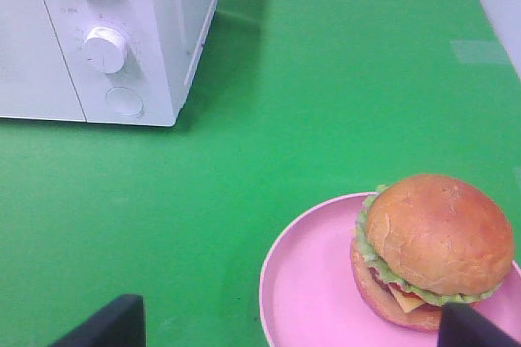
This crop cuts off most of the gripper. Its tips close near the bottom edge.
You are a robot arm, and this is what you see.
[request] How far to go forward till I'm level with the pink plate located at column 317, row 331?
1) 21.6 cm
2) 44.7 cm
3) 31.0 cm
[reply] 1)
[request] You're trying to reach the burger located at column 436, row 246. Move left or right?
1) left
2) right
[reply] 2)
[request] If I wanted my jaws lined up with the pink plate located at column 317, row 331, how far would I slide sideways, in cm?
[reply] right: 1.9 cm
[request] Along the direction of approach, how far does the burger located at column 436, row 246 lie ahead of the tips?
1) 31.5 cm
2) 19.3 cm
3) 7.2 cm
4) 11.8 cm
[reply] 2)
